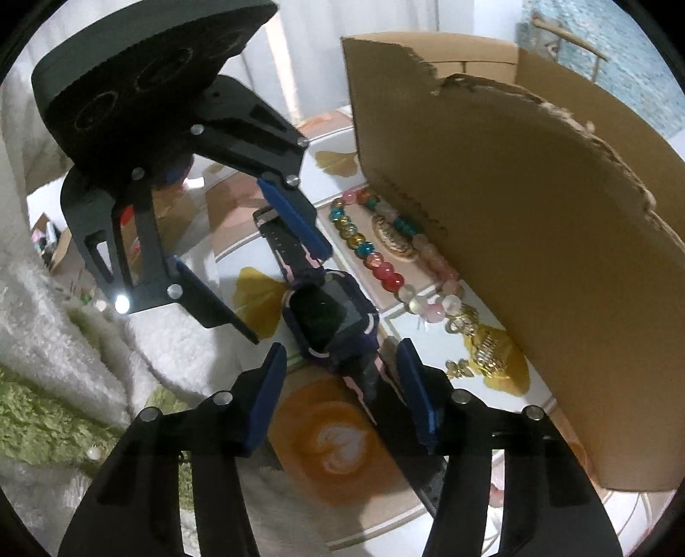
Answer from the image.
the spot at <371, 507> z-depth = 8.9 cm.
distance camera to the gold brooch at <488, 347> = 11.8 cm.
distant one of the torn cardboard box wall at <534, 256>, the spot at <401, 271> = The spot at <401, 271>.
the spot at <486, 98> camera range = 6.2 cm.
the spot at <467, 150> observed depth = 8.8 cm.
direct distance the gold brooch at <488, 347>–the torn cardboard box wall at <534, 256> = 5.5 cm.
